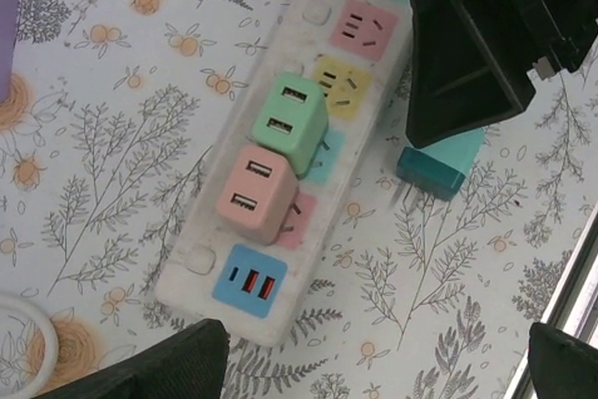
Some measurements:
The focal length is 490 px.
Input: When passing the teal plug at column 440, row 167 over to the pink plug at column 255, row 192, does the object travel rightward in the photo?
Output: no
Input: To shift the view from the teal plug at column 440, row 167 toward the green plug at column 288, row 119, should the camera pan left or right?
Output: left
